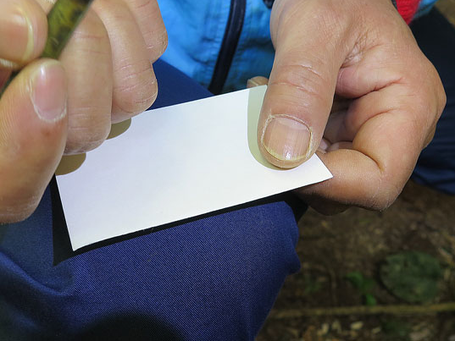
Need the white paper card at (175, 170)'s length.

3.6 inches

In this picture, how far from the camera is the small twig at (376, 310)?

12.5 inches

